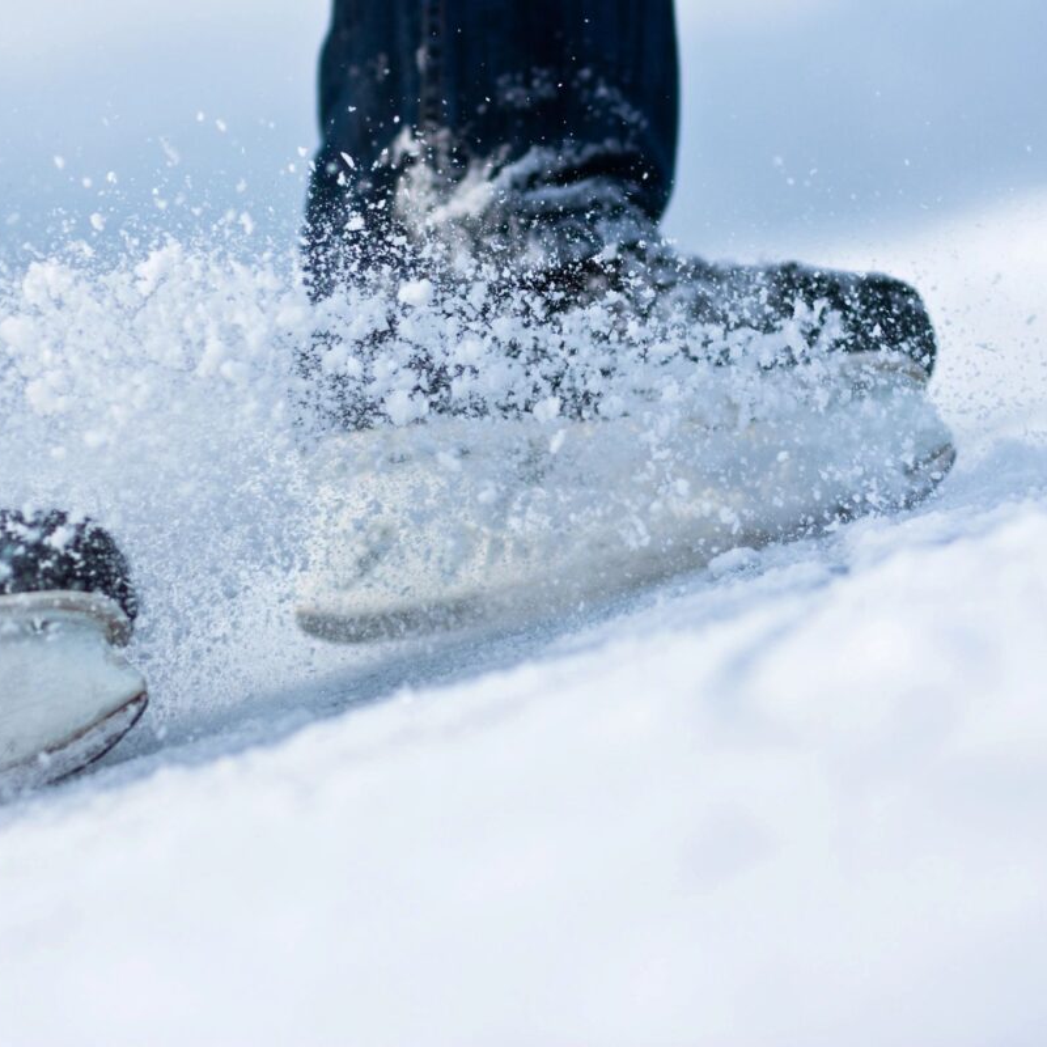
What's the camera's distance to the skate boot at (594,418)?
70.5 cm
How far is it from the surface at (486,363) over to the skate boot at (594,418)?
5.6 cm
What distance is the surface at (365,492) from the camera at?
67.2 cm
distance from camera to the surface at (282,545)?
66.8 cm
Taking 30 cm as the threshold, is the surface at (486,363) beyond it from the camera?
yes
